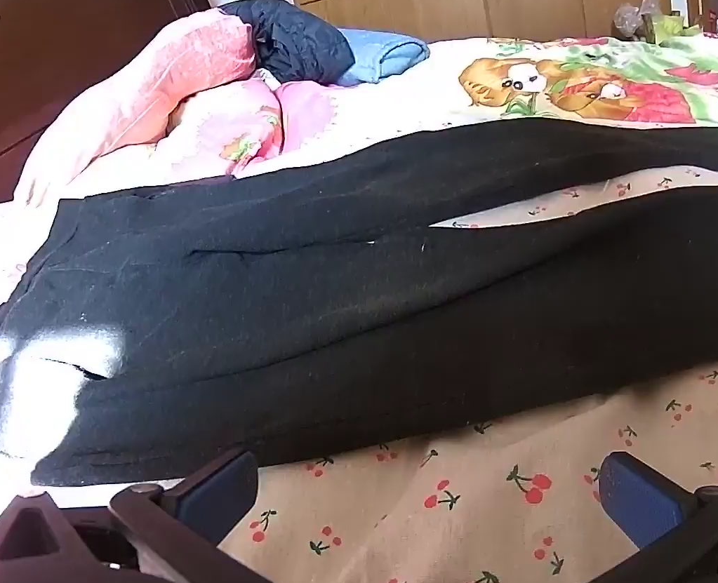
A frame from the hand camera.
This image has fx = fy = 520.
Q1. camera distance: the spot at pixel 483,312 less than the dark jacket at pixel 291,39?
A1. Yep.

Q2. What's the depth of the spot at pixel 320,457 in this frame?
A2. 9.6 inches.

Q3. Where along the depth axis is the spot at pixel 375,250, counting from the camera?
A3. 14.3 inches.

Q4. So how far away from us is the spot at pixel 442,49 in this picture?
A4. 42.8 inches.

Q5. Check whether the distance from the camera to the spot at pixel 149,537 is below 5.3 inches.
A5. Yep.

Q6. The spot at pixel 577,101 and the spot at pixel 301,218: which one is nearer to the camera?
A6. The spot at pixel 301,218.

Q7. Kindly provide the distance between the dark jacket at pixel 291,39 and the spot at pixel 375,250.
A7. 26.6 inches.

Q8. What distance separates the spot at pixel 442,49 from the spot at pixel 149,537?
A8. 46.9 inches.

